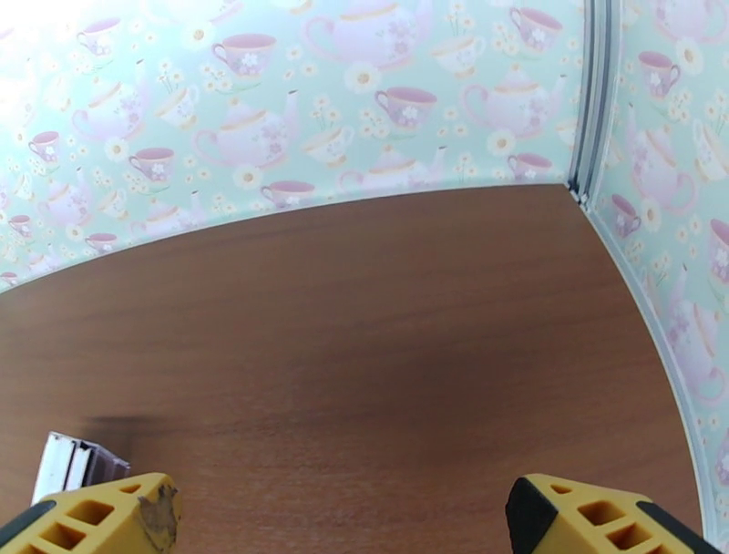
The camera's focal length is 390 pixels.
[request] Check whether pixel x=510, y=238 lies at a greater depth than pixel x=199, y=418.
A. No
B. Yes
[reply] B
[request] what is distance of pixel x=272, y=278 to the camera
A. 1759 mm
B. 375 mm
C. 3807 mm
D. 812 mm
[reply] B
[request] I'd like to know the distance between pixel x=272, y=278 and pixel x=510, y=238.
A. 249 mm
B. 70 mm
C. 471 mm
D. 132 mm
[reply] A
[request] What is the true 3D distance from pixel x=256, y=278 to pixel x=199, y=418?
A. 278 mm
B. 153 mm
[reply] B
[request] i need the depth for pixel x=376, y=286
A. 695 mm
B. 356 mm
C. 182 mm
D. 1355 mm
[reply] B
